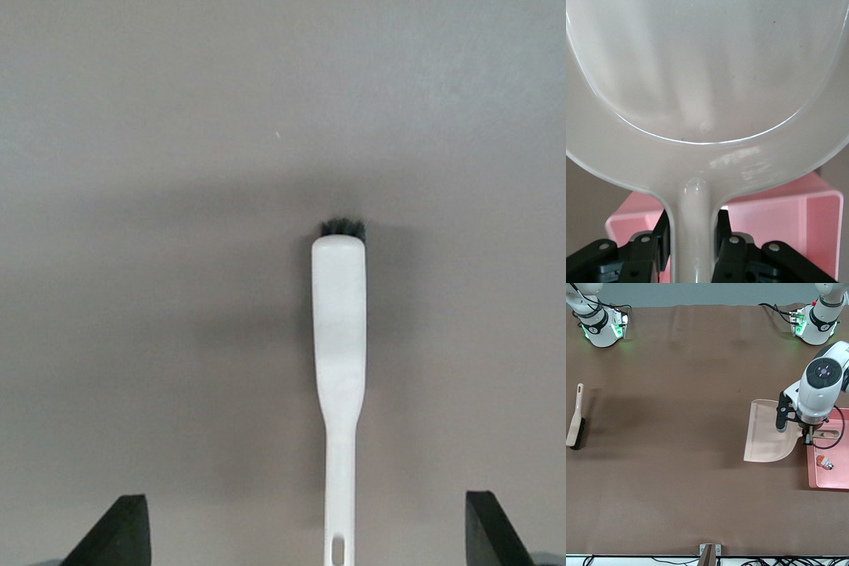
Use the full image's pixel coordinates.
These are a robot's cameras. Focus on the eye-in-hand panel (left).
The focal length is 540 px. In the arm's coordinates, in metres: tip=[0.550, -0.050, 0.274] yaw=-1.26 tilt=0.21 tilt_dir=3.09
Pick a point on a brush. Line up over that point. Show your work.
Brush: at (340, 387)
Spot straight below the gripper: (350, 287)
Gap right in the picture ≈ -0.008 m
Gap up in the picture ≈ -0.081 m
Picture right, in the arm's axes = (cos(yaw), sin(yaw)) = (cos(-1.26), sin(-1.26)) = (0.306, -0.952)
Picture up, in the arm's axes = (-sin(yaw), cos(yaw)) = (0.952, 0.306)
Move = gap right * picture right + gap up * picture up = -0.008 * (0.306, -0.952) + (-0.081) * (0.952, 0.306) = (-0.080, -0.017) m
New position = tip + move = (0.550, -0.050) + (-0.080, -0.017) = (0.470, -0.067) m
Distance to move = sqrt((-0.080)^2 + (-0.017)^2) = 0.082 m
Lined up before the move (within 0.02 m)? 0.082 >= 0.02, so no
